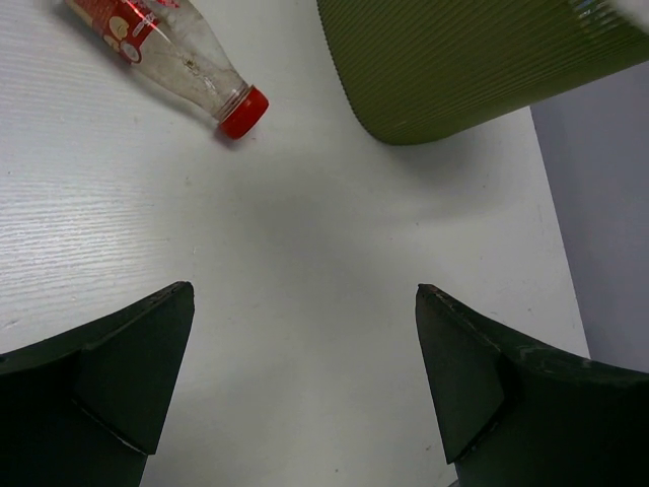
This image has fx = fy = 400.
Operator: Estimate how far the bottle near (163, 38) sits to the left or right of the gripper tips. Use centimeters.
Robot: 9.3 cm left
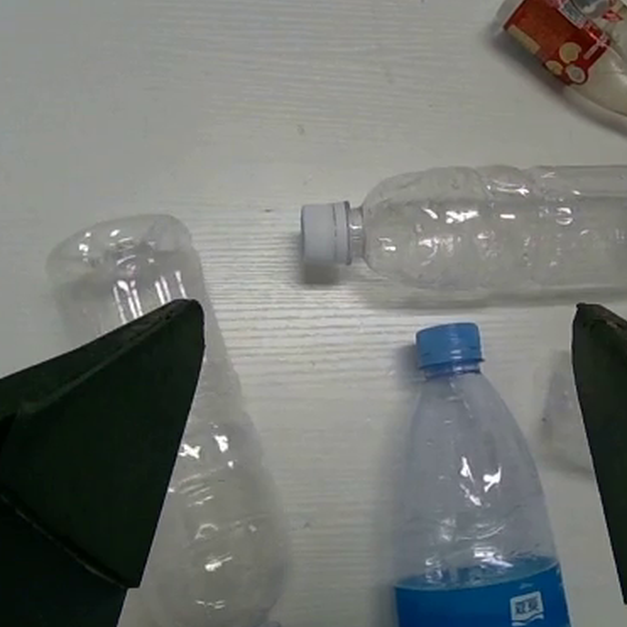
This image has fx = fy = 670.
Operator: Estimate how far the bottle near (479, 578) sits to the left or right of the gripper tips. Use centimeters.
Robot: 3.6 cm right
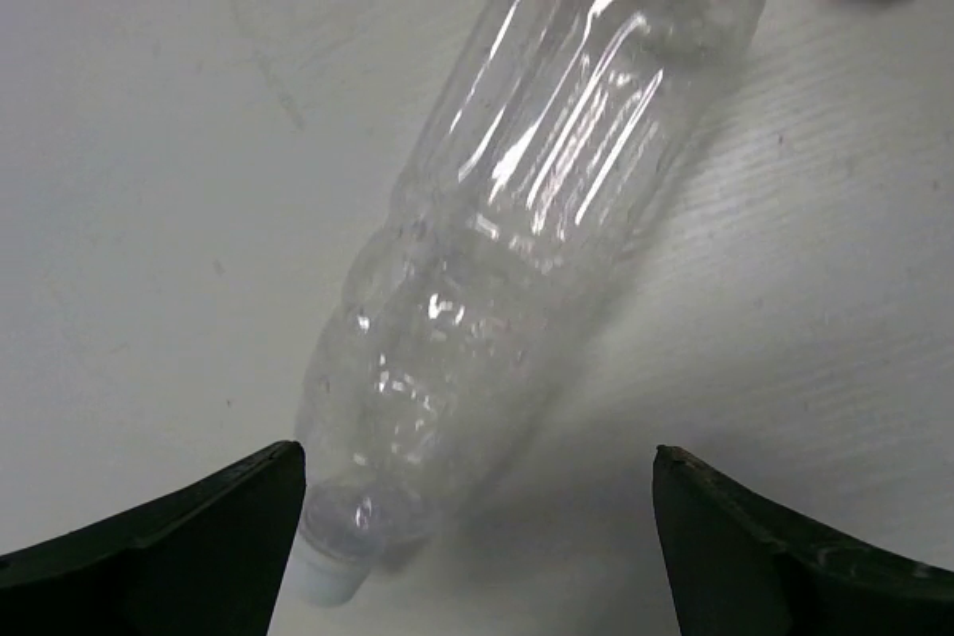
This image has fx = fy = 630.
Operator: Estimate how far the bottle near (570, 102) sits to the left or right of the gripper tips. Use centimeters.
Robot: 2.7 cm right
